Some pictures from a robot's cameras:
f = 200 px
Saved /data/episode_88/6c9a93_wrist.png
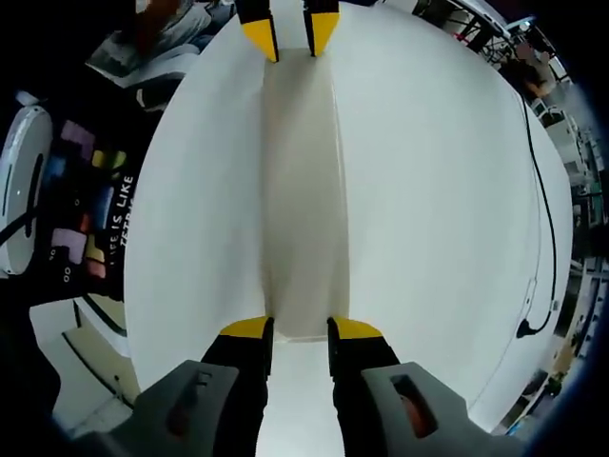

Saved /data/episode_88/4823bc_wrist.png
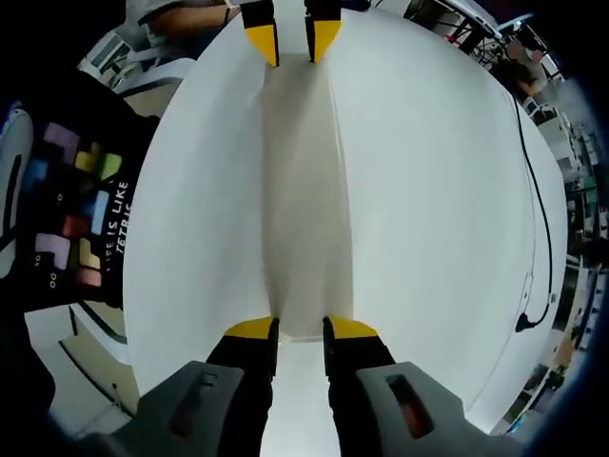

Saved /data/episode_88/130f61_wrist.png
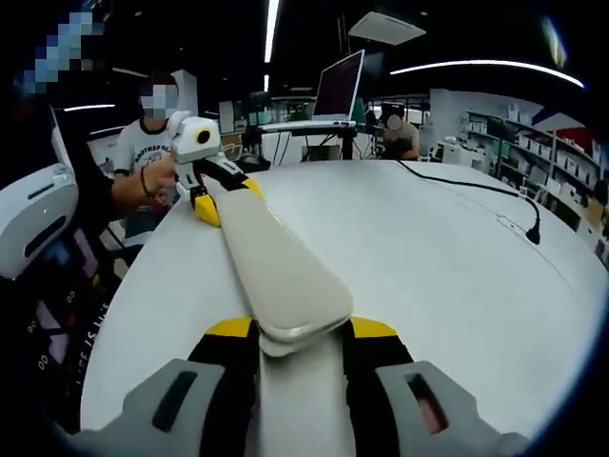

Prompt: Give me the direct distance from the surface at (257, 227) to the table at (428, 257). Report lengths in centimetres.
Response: Around 17 cm, point to point.

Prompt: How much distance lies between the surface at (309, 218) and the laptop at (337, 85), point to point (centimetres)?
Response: 58 cm or so.

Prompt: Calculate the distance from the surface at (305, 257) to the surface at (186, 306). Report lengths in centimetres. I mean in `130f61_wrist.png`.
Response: Just about 10 cm.

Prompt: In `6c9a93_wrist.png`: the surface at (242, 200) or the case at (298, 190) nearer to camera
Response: It looks like the case at (298, 190) is nearer.

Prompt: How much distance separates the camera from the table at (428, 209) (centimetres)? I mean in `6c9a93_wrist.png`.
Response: The depth is 15 cm.

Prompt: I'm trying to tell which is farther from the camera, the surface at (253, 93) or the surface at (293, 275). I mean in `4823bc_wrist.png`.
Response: The surface at (253, 93) lies farther out.

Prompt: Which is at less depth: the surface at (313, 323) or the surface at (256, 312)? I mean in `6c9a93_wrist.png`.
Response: The surface at (313, 323) sits closer.

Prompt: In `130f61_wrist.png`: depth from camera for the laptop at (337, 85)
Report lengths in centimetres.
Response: It's 56 cm away.

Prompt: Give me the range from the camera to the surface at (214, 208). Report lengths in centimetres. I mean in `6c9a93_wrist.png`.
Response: 15 cm, roughly.

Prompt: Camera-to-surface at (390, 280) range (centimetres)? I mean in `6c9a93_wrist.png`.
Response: The surface at (390, 280) sits about 15 cm away.

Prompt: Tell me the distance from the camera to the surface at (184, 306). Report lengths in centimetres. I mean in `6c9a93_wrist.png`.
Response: Looks like 15 cm.

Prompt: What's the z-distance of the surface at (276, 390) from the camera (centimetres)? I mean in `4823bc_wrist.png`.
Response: I'd say 14 cm.

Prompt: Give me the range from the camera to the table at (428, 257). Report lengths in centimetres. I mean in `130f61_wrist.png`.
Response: Approximately 18 cm.

